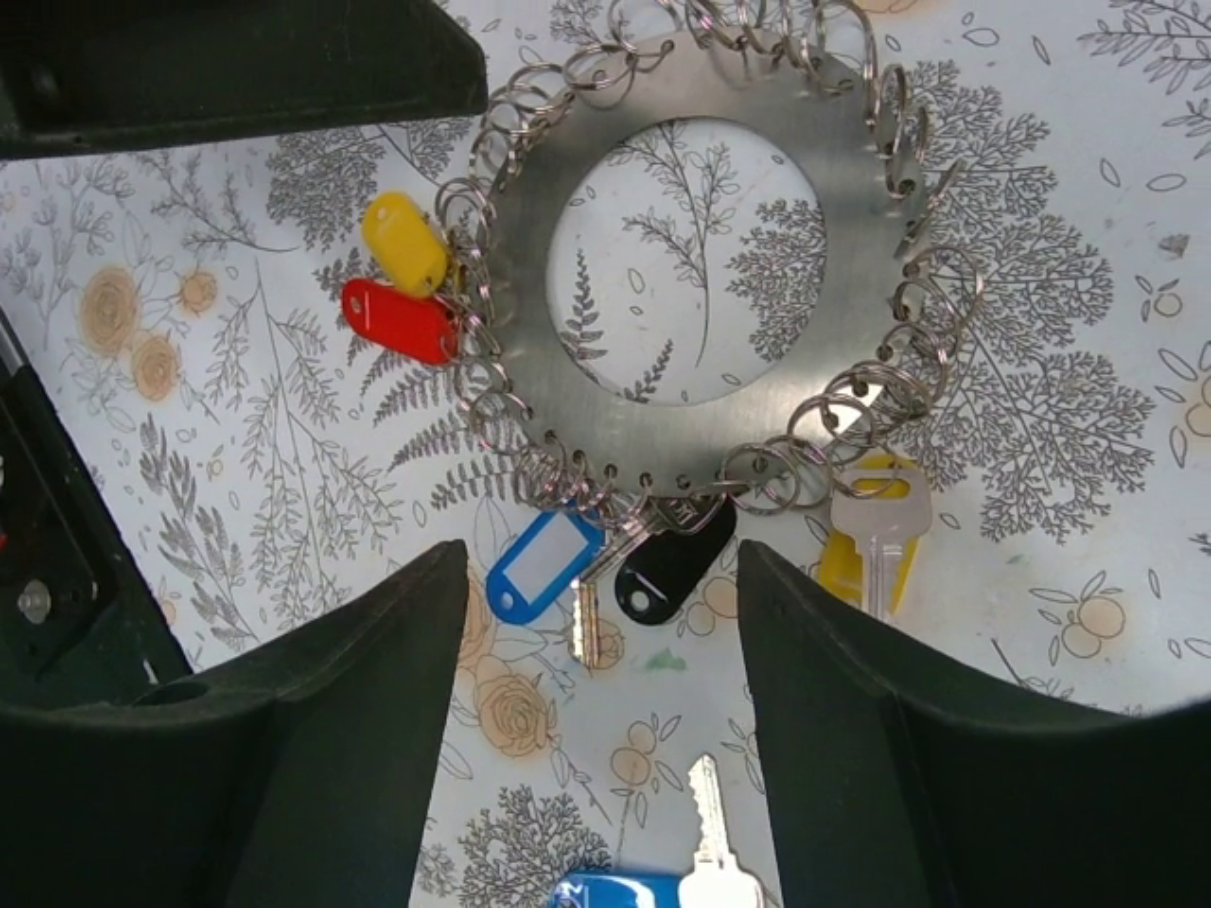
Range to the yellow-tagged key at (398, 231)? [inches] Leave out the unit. 10.1
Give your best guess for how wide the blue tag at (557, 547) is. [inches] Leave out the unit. 0.9
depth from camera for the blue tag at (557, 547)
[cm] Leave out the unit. 23.4
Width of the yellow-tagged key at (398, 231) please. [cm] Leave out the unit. 2.3
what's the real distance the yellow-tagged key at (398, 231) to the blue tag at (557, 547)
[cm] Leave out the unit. 12.3
